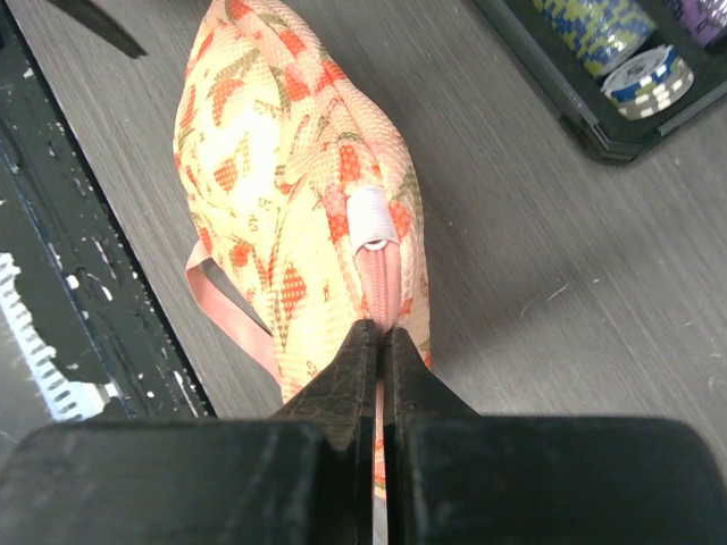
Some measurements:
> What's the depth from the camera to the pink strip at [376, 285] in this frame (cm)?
14.9 cm.
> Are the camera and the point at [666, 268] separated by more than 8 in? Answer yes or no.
Yes.
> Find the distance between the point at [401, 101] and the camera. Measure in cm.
34.8 cm.
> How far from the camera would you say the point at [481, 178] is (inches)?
13.2 in.
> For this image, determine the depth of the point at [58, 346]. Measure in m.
0.413 m.
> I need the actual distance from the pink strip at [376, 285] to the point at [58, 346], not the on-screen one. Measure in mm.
371 mm.
